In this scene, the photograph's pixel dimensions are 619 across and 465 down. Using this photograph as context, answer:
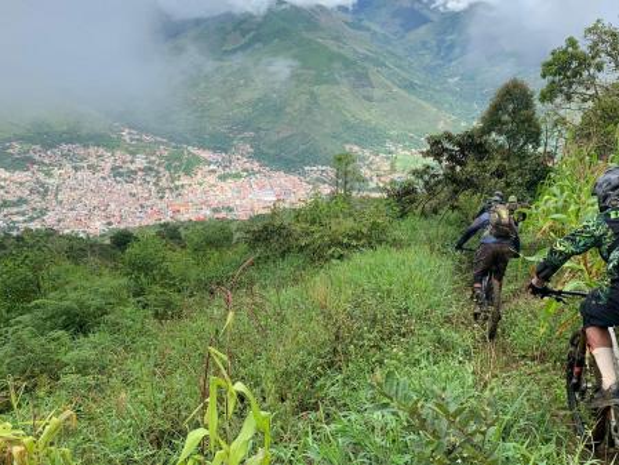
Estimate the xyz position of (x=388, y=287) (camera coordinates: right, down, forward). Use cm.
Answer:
(96, 67, 598)

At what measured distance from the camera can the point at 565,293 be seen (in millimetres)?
3433

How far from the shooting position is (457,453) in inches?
81.1

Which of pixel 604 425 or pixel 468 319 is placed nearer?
pixel 604 425

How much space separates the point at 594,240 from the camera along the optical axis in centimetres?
299

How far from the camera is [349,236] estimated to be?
10515 millimetres

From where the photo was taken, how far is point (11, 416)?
168 inches

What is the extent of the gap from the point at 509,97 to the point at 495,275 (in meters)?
9.24

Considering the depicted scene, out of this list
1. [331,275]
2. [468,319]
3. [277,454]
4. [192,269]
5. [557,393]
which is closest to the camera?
[277,454]

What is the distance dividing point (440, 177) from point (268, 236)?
4914 millimetres

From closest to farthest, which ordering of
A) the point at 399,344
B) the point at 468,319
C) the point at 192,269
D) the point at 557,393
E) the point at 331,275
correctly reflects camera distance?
the point at 557,393 < the point at 399,344 < the point at 468,319 < the point at 331,275 < the point at 192,269

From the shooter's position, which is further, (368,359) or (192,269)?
(192,269)

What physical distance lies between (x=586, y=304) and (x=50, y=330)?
25.5ft

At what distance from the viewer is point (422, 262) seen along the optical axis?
7.30 metres

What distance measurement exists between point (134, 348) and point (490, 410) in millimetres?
5183

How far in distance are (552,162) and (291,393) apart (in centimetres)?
1120

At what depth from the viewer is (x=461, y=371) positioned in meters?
3.75

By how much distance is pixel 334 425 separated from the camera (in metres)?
2.93

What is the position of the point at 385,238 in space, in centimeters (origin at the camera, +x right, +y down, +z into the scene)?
(164, 12, 1059)

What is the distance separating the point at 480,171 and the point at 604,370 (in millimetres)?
9534

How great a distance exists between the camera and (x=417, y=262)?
7258 millimetres

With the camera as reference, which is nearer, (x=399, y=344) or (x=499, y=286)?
(x=399, y=344)

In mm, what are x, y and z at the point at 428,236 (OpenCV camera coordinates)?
(2454, 86, 10124)
